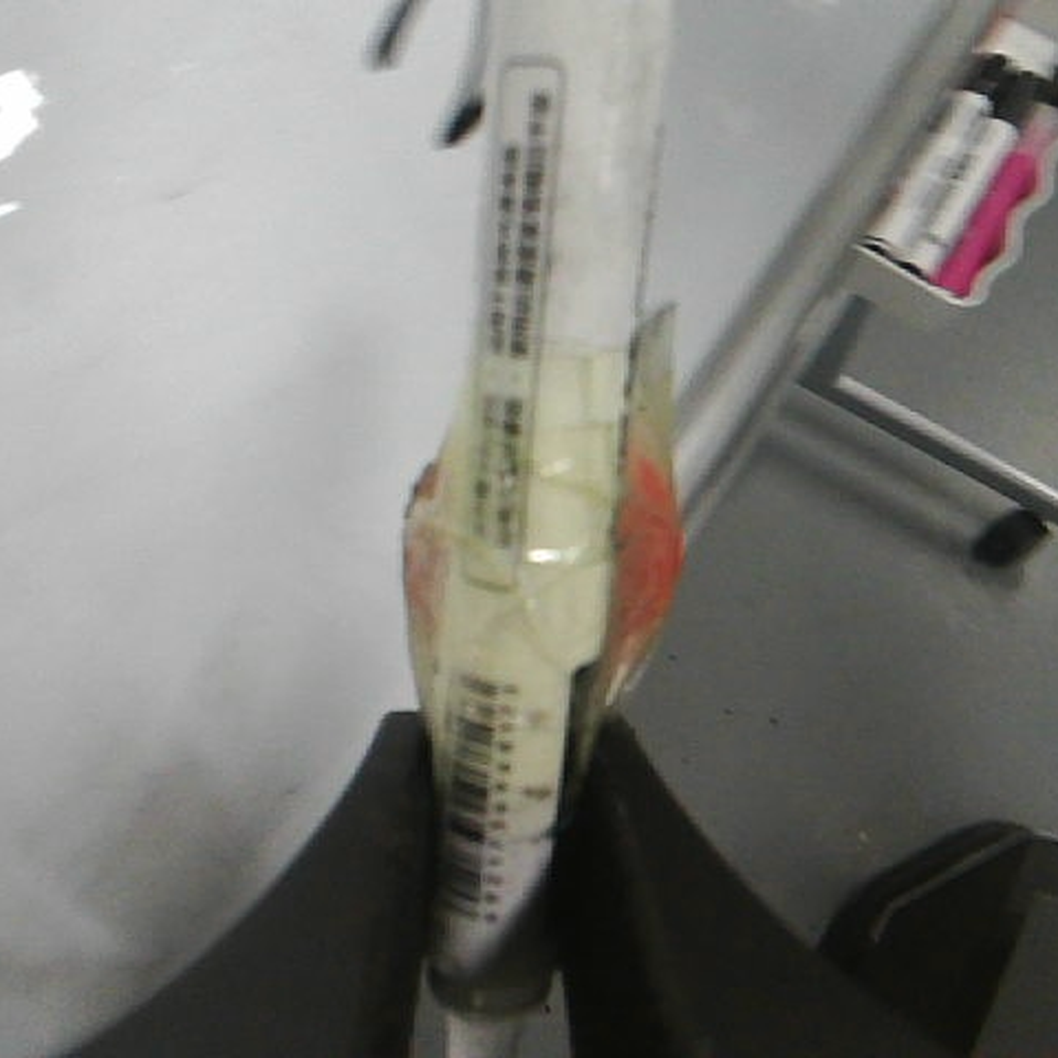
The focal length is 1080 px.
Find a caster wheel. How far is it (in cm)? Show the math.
Location: (1017, 534)
Endpoints: (986, 563), (1035, 515)
Size in pixels = sqrt((1035 - 986)**2 + (563 - 515)**2) = 69 px
Real size ~ 6.9 cm
Distance = focal length * real size / size in pixels = 1080 * 6.9 / 69 = 108.0 cm
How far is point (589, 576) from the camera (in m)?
0.10
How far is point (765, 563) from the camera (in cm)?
115.8
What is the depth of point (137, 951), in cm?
19.6
